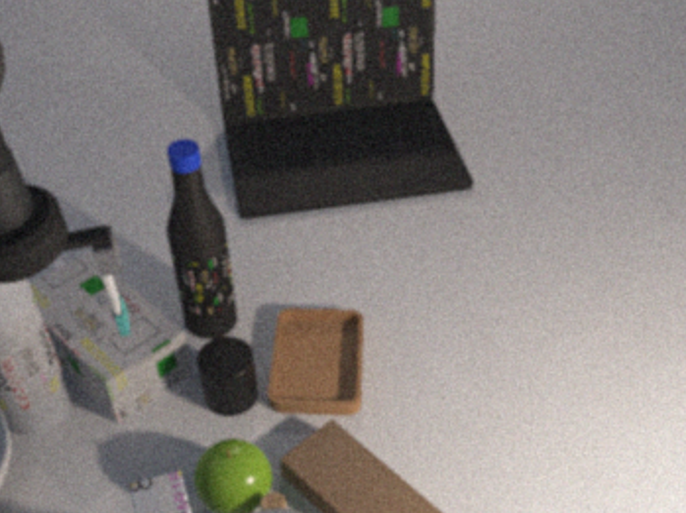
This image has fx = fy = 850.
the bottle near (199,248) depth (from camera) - 835 millimeters
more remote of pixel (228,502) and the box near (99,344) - the box near (99,344)
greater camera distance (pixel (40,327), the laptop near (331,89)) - the laptop near (331,89)
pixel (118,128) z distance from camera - 1227 millimeters
